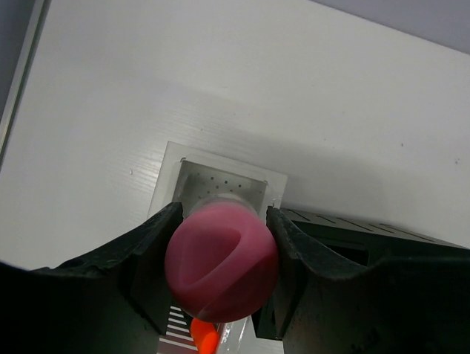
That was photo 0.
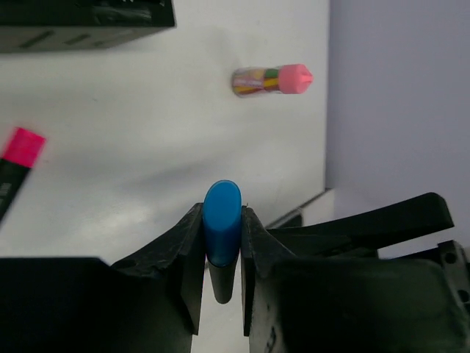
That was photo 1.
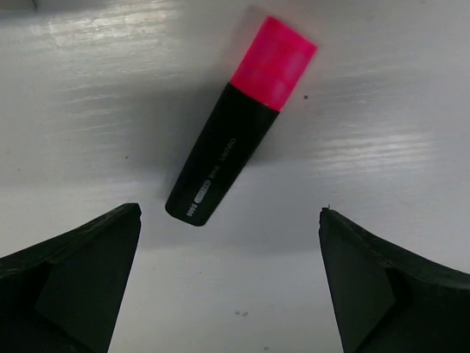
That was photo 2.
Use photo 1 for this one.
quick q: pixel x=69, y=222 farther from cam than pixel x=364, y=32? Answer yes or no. no
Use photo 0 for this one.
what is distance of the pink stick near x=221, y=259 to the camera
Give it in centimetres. That's 10 centimeters.
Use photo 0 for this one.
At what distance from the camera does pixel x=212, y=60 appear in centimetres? The depth is 37 centimeters.
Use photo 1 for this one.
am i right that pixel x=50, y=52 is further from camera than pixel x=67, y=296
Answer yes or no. yes
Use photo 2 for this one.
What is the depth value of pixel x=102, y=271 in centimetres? Estimated at 11 centimeters.
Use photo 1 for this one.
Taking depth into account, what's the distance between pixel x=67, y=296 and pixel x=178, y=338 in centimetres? Best guess: 4 centimeters.
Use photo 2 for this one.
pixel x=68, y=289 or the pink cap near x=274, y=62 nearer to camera Pixel x=68, y=289 is in front.
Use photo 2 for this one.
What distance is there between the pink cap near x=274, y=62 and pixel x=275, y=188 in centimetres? 7 centimeters or so.
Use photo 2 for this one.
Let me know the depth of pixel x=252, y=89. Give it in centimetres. Roughly 15 centimeters from the viewpoint.
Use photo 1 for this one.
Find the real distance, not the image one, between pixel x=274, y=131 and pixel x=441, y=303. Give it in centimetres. Around 58 centimeters, point to point.
